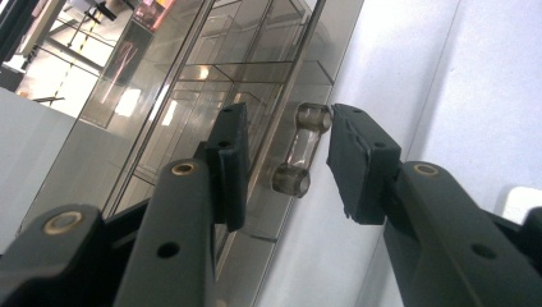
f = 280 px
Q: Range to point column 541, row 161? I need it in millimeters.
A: ~124mm.
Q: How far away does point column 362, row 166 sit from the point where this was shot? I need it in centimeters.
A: ~8.4cm.
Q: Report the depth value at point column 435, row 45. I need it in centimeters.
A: ~17.3cm.
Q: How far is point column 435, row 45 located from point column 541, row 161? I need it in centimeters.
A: ~8.9cm.
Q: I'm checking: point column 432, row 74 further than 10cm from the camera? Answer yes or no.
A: Yes.
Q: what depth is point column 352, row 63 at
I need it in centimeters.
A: ~20.7cm.
